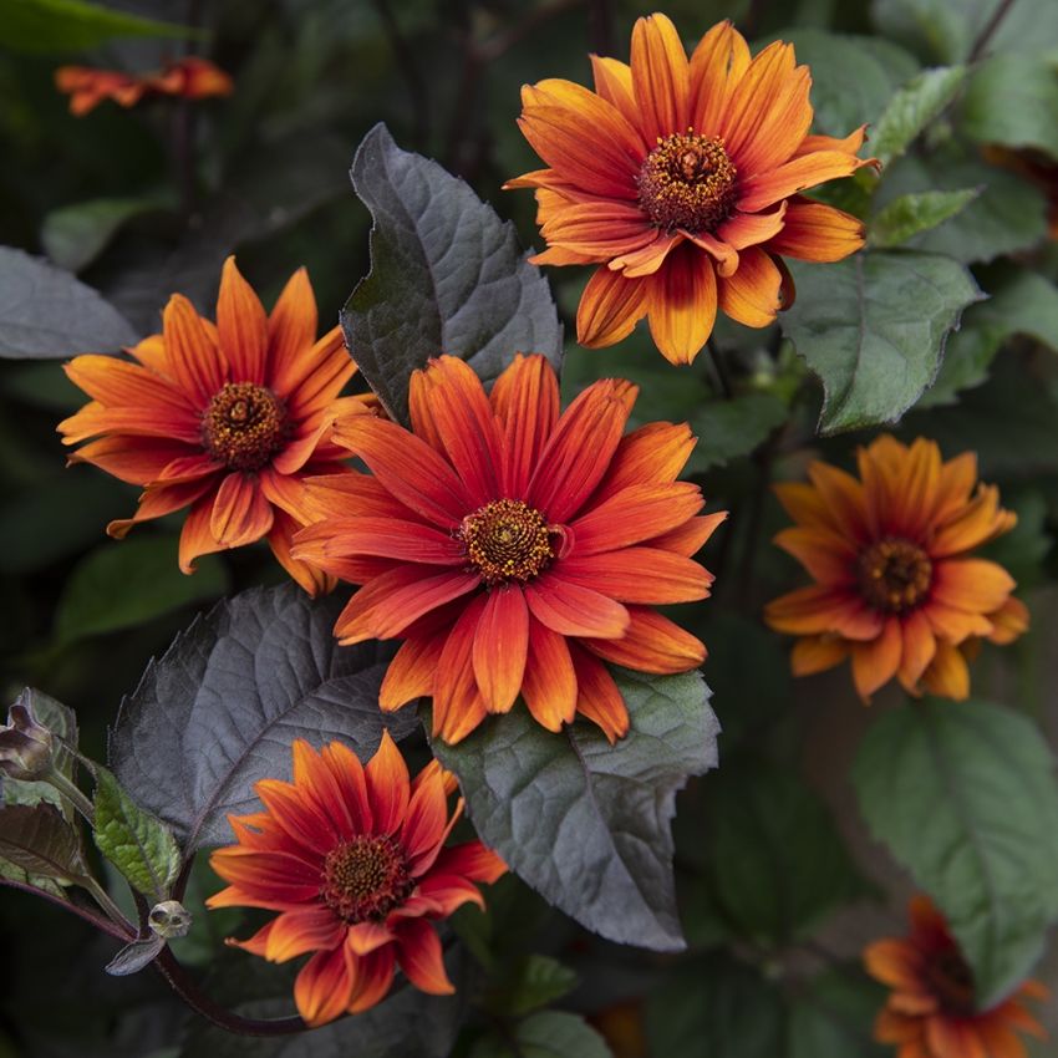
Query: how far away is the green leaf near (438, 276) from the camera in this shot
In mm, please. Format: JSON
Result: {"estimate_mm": 349}
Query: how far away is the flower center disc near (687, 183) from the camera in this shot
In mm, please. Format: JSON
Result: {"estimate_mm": 338}
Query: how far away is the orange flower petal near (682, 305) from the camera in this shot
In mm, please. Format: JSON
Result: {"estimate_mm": 328}
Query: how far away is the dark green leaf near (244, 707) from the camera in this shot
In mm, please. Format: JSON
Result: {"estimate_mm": 340}
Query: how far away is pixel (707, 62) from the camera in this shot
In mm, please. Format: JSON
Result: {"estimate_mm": 344}
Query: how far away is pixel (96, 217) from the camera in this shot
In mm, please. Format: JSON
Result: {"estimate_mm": 446}
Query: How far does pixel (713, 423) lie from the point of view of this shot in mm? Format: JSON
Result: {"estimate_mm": 377}
